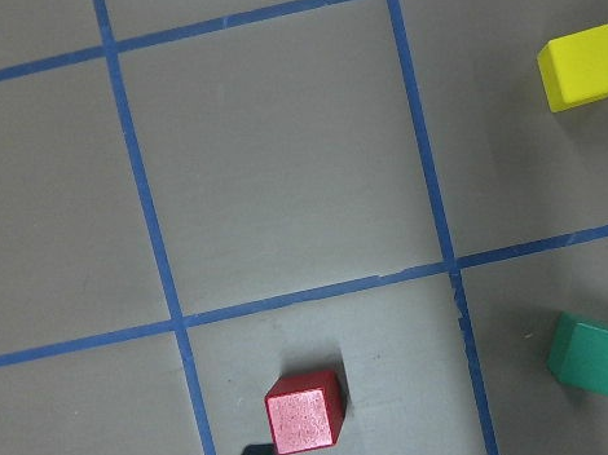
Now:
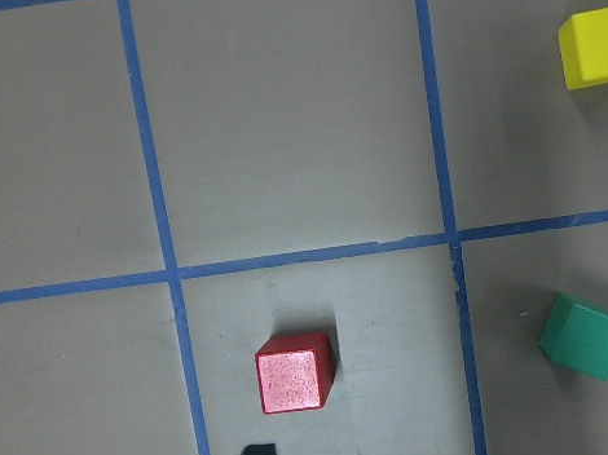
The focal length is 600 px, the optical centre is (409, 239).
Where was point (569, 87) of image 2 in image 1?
[553, 109]
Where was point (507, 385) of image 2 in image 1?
[518, 409]
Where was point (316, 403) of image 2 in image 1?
[328, 441]
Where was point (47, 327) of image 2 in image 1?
[58, 385]
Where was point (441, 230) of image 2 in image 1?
[440, 259]
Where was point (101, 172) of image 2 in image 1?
[102, 229]
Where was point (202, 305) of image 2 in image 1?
[209, 352]
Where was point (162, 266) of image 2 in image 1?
[167, 316]
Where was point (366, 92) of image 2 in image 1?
[355, 130]
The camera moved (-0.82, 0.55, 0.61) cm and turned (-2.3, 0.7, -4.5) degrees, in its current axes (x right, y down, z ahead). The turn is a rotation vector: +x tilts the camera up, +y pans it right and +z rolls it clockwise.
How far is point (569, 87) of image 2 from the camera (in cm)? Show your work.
Match in image 1: (553, 109)
Lens distortion: small
Corrected for the turn = (553, 109) rotated by (2.3, -0.7, 4.5) degrees = (557, 96)
Shift in x = 557 − 569 = -12 px
Pixels from centre = 557 − 409 = 148 px
Depth = (focal length × move right − pixels from centre × move ahead) / shift = (600 × (-0.82) − 148 × 0.61) / (-12) = (-492 − 90.28) / (-12) = -582.28 / (-12) = 48.5 cm
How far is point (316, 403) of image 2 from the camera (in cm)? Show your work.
Match in image 1: (328, 441)
Lens distortion: small
Corrected for the turn = (328, 441) rotated by (2.3, -0.7, 4.5) degrees = (307, 408)
Shift in x = 307 − 316 = -9 px, too small to triangulate
Depth by eye ≈ 46.9 cm
